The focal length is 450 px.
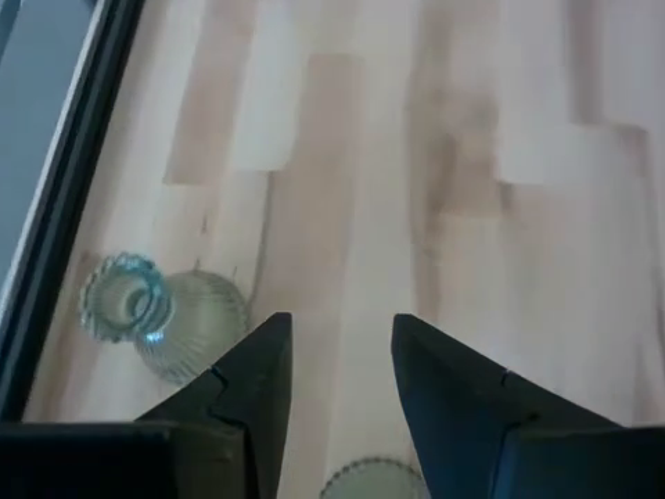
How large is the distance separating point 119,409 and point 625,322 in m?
0.297

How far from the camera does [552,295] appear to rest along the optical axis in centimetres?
26.6

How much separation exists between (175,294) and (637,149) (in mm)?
301

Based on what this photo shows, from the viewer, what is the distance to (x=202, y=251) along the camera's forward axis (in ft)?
0.938

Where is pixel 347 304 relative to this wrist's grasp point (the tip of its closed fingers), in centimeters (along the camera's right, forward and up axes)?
(0.5, 16.1, -1.3)

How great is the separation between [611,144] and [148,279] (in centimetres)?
28.6

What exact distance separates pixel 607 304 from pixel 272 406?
25.1cm

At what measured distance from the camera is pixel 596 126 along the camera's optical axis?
29.7 cm

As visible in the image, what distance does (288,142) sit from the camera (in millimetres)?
306

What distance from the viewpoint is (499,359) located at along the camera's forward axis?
257mm

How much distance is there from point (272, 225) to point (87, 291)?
0.411 feet

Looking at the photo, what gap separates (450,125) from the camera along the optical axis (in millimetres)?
304

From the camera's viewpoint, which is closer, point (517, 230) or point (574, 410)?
point (574, 410)

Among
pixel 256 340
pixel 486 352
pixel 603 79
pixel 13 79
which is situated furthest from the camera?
pixel 13 79

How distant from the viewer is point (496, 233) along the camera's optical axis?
10.99 inches

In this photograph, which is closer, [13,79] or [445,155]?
[445,155]

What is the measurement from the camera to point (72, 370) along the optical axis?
26.7cm

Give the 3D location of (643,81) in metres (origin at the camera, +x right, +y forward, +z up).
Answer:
(0.202, 0.305, 0.110)

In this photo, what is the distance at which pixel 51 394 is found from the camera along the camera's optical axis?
0.865ft

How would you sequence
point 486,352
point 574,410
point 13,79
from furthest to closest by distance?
point 13,79, point 486,352, point 574,410

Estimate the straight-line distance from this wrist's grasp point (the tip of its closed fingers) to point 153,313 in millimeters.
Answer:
112

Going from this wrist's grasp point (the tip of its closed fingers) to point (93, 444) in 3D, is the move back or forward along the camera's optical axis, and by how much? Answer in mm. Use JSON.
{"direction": "back", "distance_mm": 76}

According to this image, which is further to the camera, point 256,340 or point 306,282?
point 306,282

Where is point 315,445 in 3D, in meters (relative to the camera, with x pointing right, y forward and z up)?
(-0.010, 0.248, -0.109)

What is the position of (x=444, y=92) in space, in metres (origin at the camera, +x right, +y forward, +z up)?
(0.075, 0.312, 0.107)

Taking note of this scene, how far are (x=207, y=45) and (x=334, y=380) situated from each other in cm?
26.2

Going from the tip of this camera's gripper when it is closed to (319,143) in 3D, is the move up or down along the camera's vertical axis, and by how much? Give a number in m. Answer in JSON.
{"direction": "up", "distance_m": 0.092}
